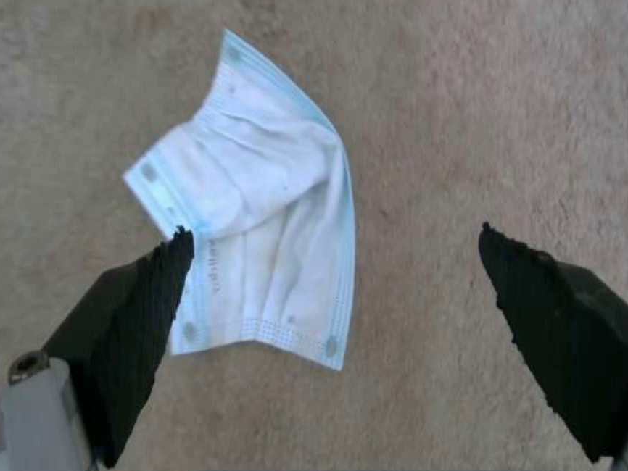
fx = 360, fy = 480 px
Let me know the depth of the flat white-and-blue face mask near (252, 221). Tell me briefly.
Looks like 18.3 cm.
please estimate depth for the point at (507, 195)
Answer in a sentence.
The depth is 23.6 cm.
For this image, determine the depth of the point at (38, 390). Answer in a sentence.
I'd estimate 6.1 cm.
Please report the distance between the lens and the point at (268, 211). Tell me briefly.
Depth: 18.5 cm.
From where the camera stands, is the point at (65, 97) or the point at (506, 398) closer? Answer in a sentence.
The point at (65, 97) sits closer.
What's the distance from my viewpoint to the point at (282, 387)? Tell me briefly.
Around 18.9 cm.
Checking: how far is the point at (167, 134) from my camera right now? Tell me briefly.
Somewhere near 18.5 cm.
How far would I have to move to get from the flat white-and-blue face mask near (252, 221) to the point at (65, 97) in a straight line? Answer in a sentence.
They're about 10.3 cm apart.
